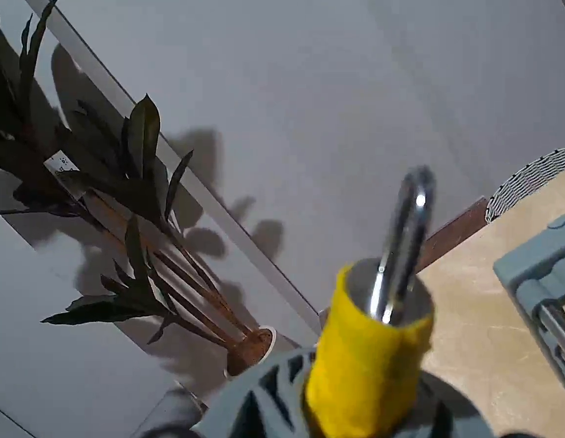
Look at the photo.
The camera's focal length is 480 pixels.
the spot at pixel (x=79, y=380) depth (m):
1.9
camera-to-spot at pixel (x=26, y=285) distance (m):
1.7
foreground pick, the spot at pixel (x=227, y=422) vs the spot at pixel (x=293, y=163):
spot at pixel (x=227, y=422)
